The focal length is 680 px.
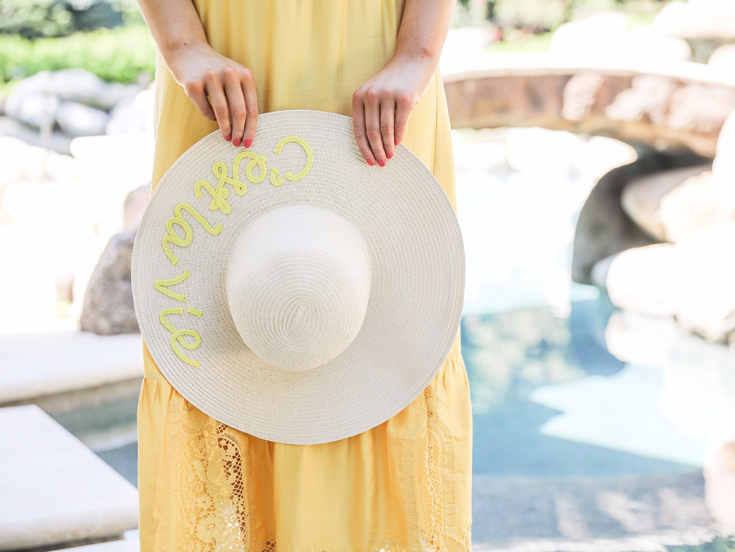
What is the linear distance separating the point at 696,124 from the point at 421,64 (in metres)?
3.33

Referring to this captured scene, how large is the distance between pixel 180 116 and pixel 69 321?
2.97 meters

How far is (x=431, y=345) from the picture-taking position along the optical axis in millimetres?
909

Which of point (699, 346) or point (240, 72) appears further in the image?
point (699, 346)

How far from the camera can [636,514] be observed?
201 cm

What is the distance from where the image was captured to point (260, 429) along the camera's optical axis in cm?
92

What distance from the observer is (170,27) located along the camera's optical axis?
33.2 inches

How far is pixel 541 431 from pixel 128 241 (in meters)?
1.96

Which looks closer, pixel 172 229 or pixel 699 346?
pixel 172 229

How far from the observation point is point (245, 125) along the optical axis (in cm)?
83

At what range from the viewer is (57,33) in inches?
331

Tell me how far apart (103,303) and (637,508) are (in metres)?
2.28

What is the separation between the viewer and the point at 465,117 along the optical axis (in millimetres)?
3748

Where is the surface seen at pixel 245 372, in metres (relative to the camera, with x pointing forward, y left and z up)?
(0.91, 0.17, -0.13)

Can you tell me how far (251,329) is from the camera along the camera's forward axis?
819 millimetres

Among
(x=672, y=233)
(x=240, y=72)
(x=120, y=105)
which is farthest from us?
(x=120, y=105)

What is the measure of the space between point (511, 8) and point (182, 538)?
390 inches

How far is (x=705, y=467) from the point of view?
241 centimetres

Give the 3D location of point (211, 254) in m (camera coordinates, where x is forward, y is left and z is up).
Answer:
(0.88, 0.20, 0.03)

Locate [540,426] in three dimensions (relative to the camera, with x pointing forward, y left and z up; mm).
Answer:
(2945, -748, -652)

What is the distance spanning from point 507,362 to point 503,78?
1541 millimetres

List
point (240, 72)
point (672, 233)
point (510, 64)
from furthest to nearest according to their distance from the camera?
point (672, 233) → point (510, 64) → point (240, 72)

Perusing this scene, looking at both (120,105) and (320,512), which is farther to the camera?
(120,105)
